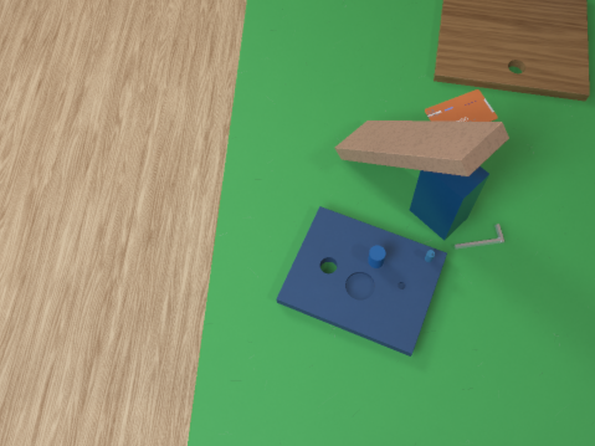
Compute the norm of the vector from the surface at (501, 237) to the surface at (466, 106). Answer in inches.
7.9
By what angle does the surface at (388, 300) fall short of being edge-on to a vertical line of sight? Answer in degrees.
90
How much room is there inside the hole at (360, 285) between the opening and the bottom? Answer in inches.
0.2
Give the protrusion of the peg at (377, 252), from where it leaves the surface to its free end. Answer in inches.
1.0
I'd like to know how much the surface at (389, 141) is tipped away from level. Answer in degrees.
45
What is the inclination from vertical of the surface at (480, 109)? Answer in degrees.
90
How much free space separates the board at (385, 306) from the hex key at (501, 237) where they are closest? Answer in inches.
0.6
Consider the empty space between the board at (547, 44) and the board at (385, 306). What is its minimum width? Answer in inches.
9.8
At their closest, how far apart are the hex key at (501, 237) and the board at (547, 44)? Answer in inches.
8.3
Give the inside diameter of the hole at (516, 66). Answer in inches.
1.0
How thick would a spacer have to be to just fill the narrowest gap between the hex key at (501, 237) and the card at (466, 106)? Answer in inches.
5.4
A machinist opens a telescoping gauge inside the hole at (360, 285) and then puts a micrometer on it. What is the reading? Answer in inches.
1.3
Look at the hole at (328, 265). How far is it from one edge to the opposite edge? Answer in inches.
0.8
